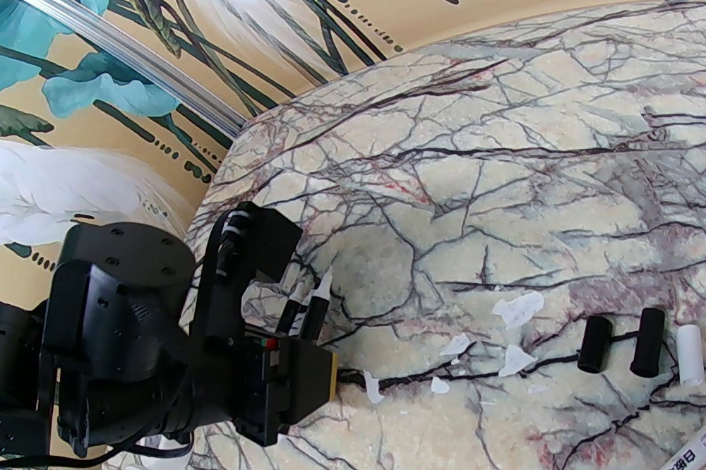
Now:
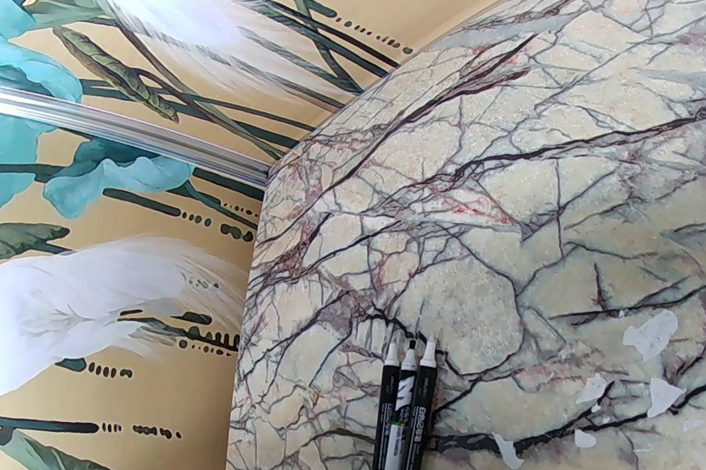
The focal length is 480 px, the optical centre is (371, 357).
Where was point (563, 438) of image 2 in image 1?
[422, 382]
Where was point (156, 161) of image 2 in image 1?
[148, 88]
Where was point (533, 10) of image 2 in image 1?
[514, 40]
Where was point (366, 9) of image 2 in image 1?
[375, 3]
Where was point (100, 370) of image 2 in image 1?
[42, 261]
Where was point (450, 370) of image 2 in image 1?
[342, 313]
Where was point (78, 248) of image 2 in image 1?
[56, 146]
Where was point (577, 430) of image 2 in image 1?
[435, 378]
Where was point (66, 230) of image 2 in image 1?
[51, 127]
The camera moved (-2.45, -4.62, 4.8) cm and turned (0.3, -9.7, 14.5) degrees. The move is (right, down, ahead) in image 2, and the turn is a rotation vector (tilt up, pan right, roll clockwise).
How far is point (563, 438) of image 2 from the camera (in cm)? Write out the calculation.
In image 1: (422, 382)
Lens distortion: too large to triangulate
Depth: about 27.0 cm
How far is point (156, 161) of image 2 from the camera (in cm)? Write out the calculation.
In image 1: (148, 88)
Lens distortion: too large to triangulate
Depth: about 70.7 cm
